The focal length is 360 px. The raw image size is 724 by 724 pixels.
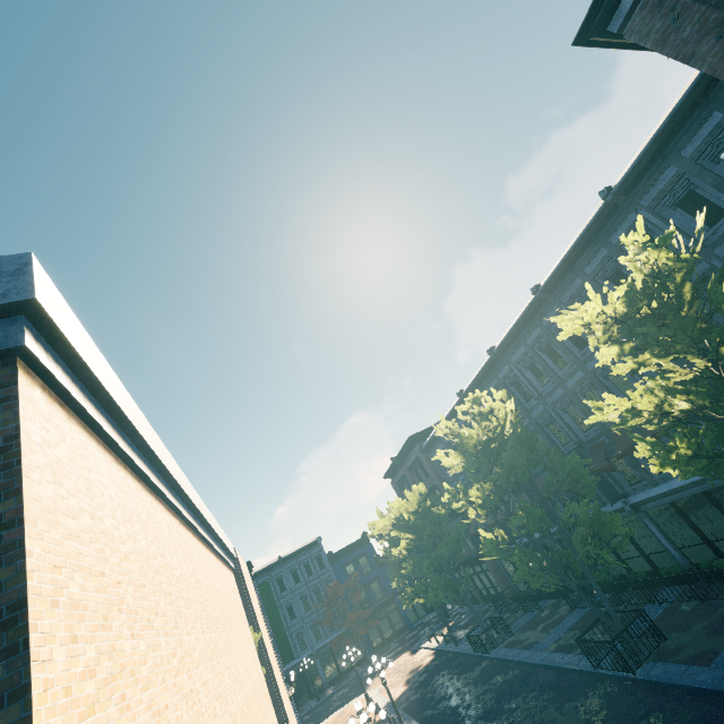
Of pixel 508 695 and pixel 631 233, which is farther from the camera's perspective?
pixel 508 695

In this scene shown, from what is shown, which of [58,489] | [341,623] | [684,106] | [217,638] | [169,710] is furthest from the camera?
[341,623]

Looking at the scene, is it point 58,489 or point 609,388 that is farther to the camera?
point 609,388

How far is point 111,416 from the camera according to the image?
468 centimetres

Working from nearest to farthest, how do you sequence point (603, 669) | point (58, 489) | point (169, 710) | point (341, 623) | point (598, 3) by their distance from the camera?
point (58, 489), point (169, 710), point (598, 3), point (603, 669), point (341, 623)

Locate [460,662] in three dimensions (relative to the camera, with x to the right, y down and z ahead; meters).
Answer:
(6.33, 19.21, 23.16)

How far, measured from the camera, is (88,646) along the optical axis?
260cm

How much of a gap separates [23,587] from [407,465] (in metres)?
37.7

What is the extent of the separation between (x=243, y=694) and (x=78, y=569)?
7516 millimetres

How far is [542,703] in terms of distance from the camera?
14.1 metres

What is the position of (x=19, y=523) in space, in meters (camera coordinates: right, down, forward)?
(-2.22, 1.05, 2.35)

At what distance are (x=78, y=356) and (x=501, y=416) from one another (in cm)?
1544

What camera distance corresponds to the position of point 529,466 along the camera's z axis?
15.3 metres

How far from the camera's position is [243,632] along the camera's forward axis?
1134cm

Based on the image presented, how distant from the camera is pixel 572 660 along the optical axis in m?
15.4

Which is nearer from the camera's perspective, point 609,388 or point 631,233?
point 631,233

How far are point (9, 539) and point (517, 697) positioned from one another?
2067 cm

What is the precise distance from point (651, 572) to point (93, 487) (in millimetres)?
23839

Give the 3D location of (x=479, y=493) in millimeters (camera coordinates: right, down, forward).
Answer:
(5205, 5859, 16094)

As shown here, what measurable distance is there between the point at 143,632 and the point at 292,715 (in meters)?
24.5

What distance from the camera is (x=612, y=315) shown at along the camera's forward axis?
310 inches

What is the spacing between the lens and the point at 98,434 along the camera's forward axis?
4.30 metres

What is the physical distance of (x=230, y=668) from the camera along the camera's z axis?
7363 mm
